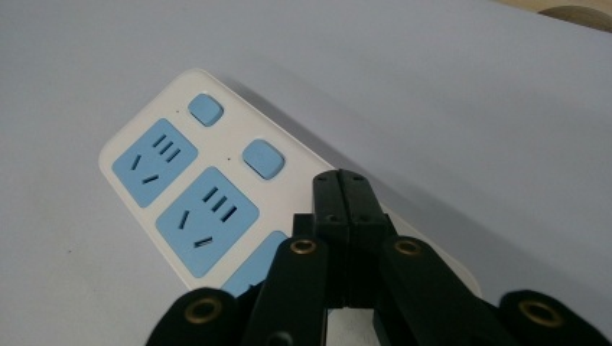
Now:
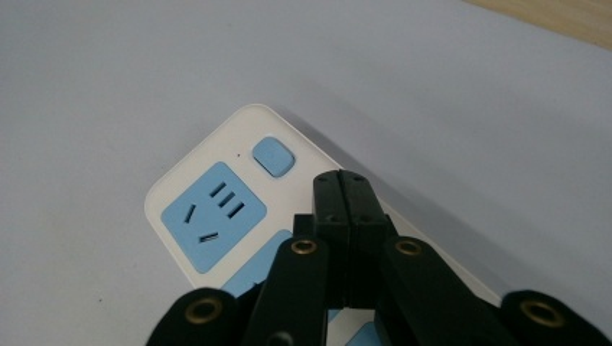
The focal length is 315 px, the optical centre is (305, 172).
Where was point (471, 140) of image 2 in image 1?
[386, 89]
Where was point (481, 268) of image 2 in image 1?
[389, 194]
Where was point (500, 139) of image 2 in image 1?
[410, 86]
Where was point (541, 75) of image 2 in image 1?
[448, 29]
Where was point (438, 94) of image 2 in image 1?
[360, 53]
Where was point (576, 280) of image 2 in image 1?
[465, 196]
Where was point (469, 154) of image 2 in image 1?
[384, 101]
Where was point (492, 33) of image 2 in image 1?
out of view
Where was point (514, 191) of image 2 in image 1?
[420, 128]
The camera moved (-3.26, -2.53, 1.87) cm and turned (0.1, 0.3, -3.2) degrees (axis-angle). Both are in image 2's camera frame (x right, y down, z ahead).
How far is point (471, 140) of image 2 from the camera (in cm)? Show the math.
Match in image 1: (386, 89)
Lens distortion: small
With the camera's turn undone = (386, 89) rotated by (-0.1, -0.3, 3.2) degrees = (389, 94)
Shift in x = 389 − 471 = -82 px
Pixels from centre = 389 − 305 = 84 px
Depth = (focal length × move right − pixels from centre × move ahead) / shift = (315 × (-3.26) − 84 × 1.87) / (-82) = (-1026.9 − 157.08) / (-82) = -1183.98 / (-82) = 14.4 cm
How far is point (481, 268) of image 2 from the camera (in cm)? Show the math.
Match in image 1: (389, 194)
Lens distortion: small
With the camera's turn undone = (389, 194) rotated by (-0.1, -0.3, 3.2) degrees = (386, 199)
Shift in x = 386 − 481 = -95 px
Pixels from centre = 386 − 305 = 81 px
Depth = (focal length × move right − pixels from centre × move ahead) / shift = (315 × (-3.26) − 81 × 1.87) / (-95) = (-1026.9 − 151.47) / (-95) = -1178.37 / (-95) = 12.4 cm
